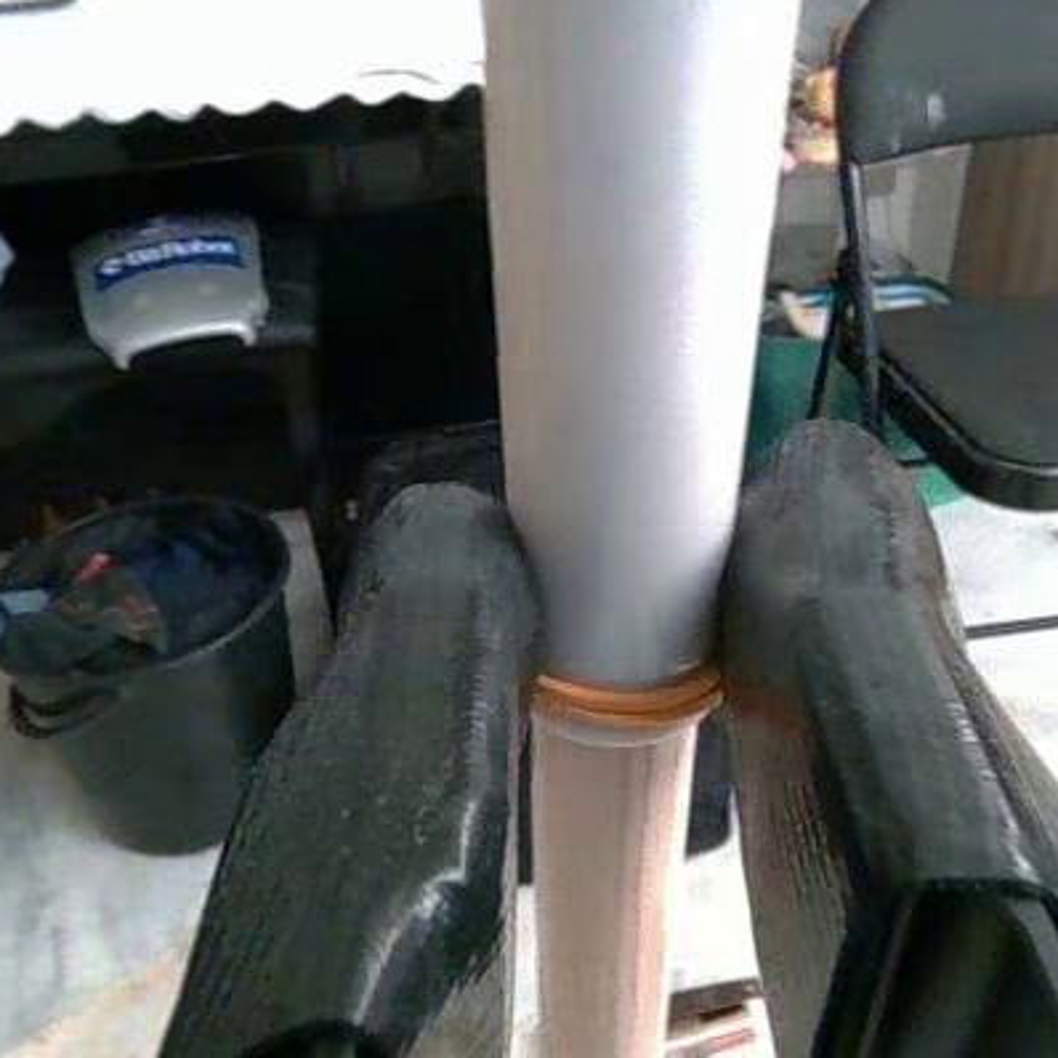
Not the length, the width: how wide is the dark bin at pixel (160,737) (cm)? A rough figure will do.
Around 25 cm
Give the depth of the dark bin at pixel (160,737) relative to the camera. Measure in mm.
Around 1011 mm
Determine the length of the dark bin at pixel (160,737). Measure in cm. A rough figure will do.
Around 35 cm
